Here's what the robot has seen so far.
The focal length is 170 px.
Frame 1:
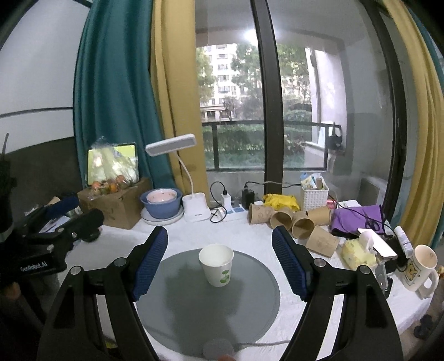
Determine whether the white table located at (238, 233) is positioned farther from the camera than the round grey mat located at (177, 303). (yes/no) Yes
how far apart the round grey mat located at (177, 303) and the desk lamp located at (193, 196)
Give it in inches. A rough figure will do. It comes to 17 inches.
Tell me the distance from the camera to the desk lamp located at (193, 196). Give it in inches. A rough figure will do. It's about 26 inches away.
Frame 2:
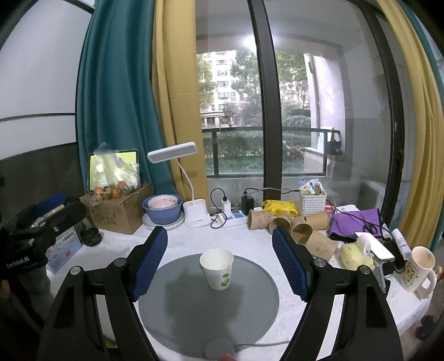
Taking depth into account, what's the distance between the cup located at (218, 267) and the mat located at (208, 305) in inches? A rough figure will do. Just about 4 inches.
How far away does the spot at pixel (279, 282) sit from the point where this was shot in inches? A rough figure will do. It's 13 inches away.
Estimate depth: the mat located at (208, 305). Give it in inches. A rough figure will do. 12 inches, roughly.
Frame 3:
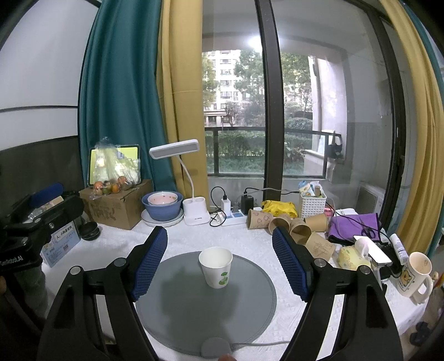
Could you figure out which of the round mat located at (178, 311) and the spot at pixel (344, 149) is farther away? The spot at pixel (344, 149), it's more distant.
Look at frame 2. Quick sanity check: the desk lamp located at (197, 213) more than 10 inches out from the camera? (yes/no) Yes
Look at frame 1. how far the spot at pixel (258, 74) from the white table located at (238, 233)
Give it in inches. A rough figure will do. About 25 inches apart.
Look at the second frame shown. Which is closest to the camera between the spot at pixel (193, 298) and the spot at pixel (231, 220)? The spot at pixel (193, 298) is nearer the lens.
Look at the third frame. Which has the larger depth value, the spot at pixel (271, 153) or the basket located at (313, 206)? The spot at pixel (271, 153) sits farther back.
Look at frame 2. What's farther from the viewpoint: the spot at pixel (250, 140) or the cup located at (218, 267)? Looks like the spot at pixel (250, 140).
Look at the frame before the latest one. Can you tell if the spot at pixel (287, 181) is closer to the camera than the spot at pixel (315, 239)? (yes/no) No
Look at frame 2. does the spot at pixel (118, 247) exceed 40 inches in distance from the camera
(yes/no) No
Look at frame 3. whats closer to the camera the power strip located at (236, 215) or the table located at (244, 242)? Should be the table.
